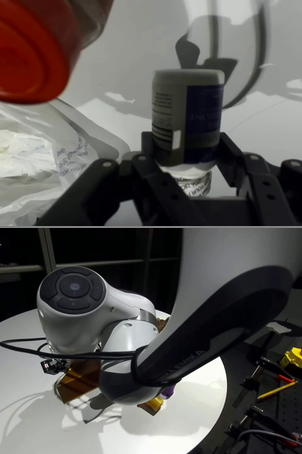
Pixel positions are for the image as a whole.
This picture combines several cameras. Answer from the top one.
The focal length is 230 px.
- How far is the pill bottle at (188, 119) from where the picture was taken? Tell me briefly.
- Depth: 0.13 meters.
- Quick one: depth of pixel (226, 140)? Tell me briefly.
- Looks like 0.15 meters.
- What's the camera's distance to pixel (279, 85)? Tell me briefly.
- Looks like 0.22 meters.
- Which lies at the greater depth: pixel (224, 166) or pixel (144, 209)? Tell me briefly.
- Pixel (224, 166), by depth.
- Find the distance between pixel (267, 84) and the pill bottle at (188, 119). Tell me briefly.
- 0.13 meters
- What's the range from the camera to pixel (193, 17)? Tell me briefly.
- The camera is 0.17 meters from pixel (193, 17).
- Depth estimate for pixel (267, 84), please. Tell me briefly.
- It's 0.22 meters away.
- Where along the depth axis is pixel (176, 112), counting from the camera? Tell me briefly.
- The depth is 0.13 meters.
